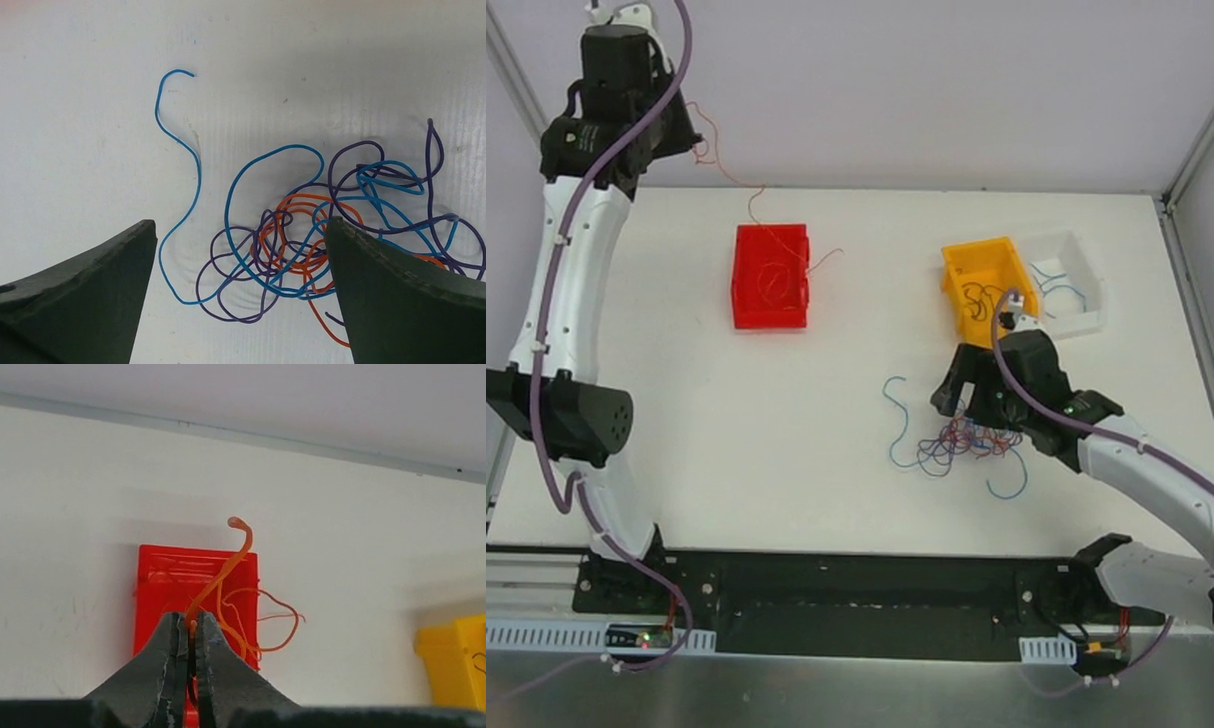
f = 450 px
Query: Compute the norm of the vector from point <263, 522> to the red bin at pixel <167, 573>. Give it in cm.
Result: About 14.2 cm.
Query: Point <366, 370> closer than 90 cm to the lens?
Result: Yes.
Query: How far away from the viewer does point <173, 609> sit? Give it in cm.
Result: About 49.4 cm.
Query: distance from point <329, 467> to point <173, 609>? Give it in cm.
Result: About 28.6 cm.
